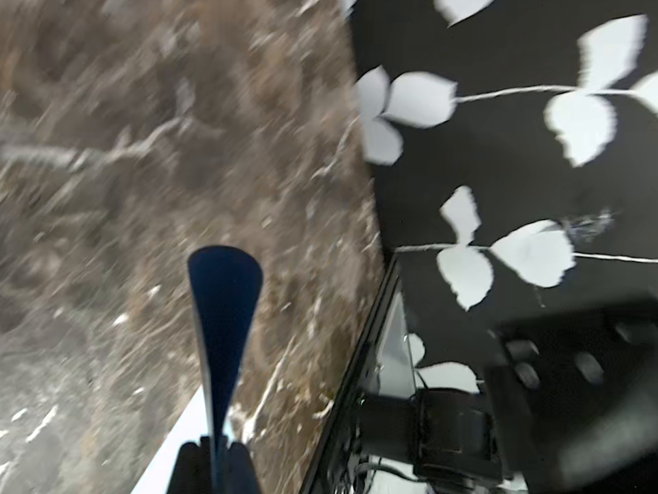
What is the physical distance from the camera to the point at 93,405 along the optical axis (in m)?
0.210

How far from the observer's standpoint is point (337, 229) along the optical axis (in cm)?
55.3

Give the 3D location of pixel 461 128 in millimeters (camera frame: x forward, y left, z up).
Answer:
(715, -182, 164)

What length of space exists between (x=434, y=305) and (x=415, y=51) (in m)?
0.401

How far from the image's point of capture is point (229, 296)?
0.094 m

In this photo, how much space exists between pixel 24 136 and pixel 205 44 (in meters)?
0.161

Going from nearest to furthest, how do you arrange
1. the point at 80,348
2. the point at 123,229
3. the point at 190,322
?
the point at 80,348, the point at 123,229, the point at 190,322

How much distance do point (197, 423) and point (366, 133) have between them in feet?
1.824

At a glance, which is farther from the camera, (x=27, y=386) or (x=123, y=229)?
(x=123, y=229)

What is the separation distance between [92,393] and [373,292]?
51.7 cm

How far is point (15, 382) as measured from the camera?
0.557 feet

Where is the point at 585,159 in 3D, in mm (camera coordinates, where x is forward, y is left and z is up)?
(693, -325, 113)

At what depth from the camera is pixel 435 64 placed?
683mm

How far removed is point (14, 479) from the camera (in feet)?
0.562

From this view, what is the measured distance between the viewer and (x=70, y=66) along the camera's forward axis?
19.1cm

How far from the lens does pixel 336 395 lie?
0.540 m

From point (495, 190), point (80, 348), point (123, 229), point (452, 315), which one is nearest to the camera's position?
point (80, 348)

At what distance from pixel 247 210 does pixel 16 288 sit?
20.0 cm

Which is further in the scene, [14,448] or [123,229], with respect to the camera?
[123,229]

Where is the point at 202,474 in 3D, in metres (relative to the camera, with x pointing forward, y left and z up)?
(0.082, 0.023, -0.038)

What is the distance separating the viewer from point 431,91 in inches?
27.61

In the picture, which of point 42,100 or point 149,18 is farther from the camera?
point 149,18

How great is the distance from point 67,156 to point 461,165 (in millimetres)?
634
